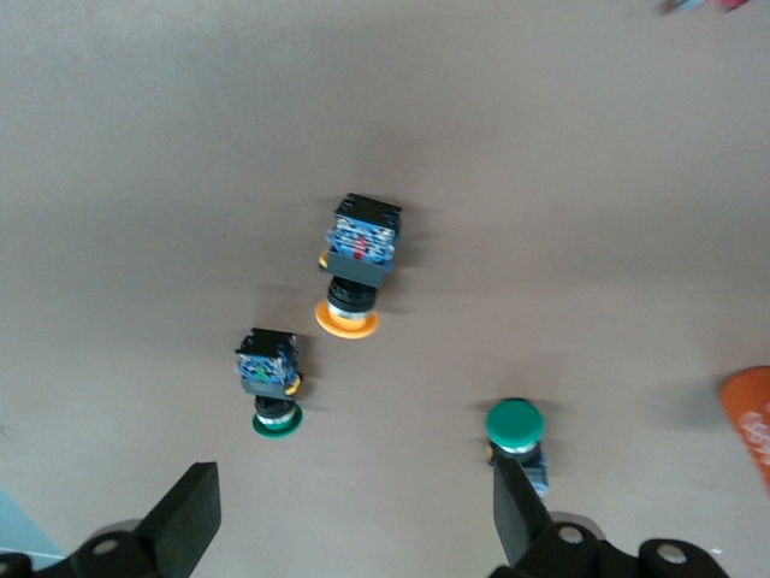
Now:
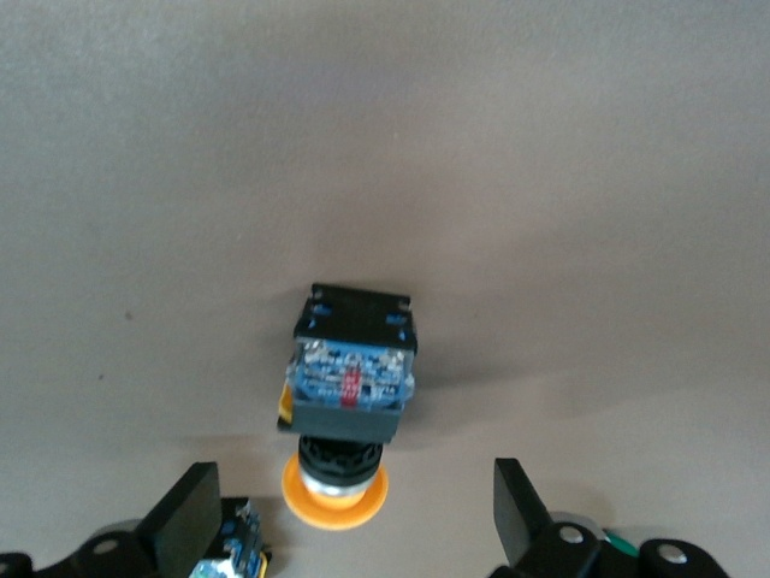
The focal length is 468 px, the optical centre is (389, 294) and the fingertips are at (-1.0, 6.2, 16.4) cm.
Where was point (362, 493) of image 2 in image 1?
[361, 320]
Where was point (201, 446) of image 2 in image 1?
[272, 291]
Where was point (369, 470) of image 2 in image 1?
[366, 305]
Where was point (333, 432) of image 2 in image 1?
[348, 274]
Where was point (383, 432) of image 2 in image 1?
[375, 279]
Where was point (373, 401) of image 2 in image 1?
[370, 257]
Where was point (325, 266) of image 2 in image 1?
[356, 184]
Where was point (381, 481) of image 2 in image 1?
[374, 319]
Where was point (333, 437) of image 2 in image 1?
[347, 278]
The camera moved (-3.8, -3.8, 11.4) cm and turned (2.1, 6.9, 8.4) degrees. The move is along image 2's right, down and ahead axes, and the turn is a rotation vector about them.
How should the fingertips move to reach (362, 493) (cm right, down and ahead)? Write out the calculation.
In image 1: (361, 320)
Lens distortion: small
Corrected for the turn = (361, 320) rotated by (-2.1, -6.9, -8.4) degrees = (309, 346)
Parallax in y = 346 - 493 = -147 px
Pixels from centre = 346 - 294 = 52 px
Depth = (focal length * move down - pixels from centre * move ahead) / parallax = (468 * (-3.8) - 52 * 11.4) / (-147) = (-1778.4 - 592.8) / (-147) = -2371.2 / (-147) = 16.1 cm
Right of the camera = (x - centre x) * depth / focal length = (362 - 389) * 16.1 / 468 = -0.9 cm
Down from the camera = (y - centre y) * depth / focal length = (493 - 294) * 16.1 / 468 = 6.8 cm
Offset = (right, down, depth) - fingertips = (-0.9, 6.8, 16.1) - (-1.0, 6.2, 16.4) = (0.1, 0.6, -0.3) cm
If I closed now, would that point be between the fingertips? yes
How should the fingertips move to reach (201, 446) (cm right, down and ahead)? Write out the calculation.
In image 1: (272, 291)
Lens distortion: small
Corrected for the turn = (272, 291) rotated by (-2.1, -6.9, -8.4) degrees = (212, 330)
Parallax in y = 330 - 446 = -116 px
Pixels from centre = 330 - 294 = 36 px
Depth = (focal length * move down - pixels from centre * move ahead) / parallax = (468 * (-3.8) - 36 * 11.4) / (-116) = (-1778.4 - 410.4) / (-116) = -2188.8 / (-116) = 18.9 cm
Right of the camera = (x - centre x) * depth / focal length = (201 - 389) * 18.9 / 468 = -7.6 cm
Down from the camera = (y - centre y) * depth / focal length = (446 - 294) * 18.9 / 468 = 6.1 cm
Offset = (right, down, depth) - fingertips = (-7.6, 6.1, 18.9) - (-1.0, 6.2, 16.4) = (-6.6, -0.1, 2.5) cm
If I closed now, would that point be between the fingertips? no
